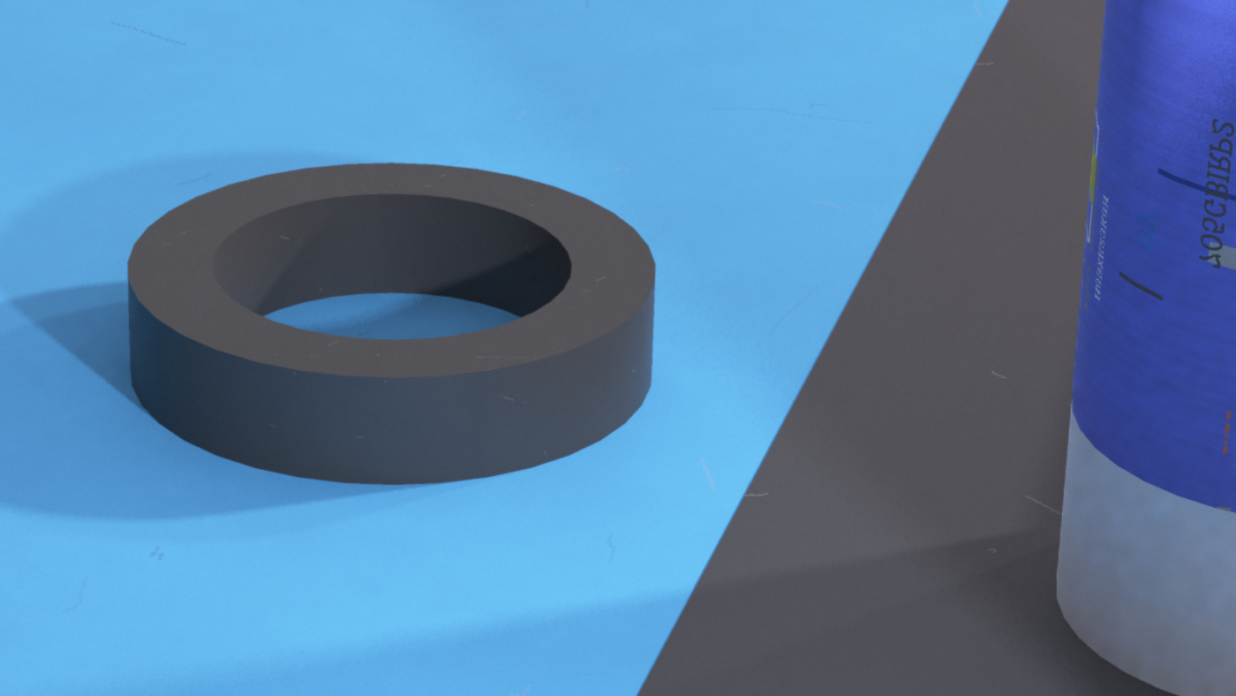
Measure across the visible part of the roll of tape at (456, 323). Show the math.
True size ~ 10.9 cm
Edge pixels: (129, 323), (652, 323)
Size in the image = 652 - 129 = 523 px
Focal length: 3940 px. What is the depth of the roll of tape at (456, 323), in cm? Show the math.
Depth = focal length * true size / size in the image = 3940 * 10.9 / 523 = 82.1 cm
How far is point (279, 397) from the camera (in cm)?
79.0
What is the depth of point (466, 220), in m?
0.868
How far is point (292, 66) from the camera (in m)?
1.004
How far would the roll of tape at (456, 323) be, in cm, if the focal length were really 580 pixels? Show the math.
Depth = focal length * true size / size in the image = 580 * 10.9 / 523 = 12.1 cm
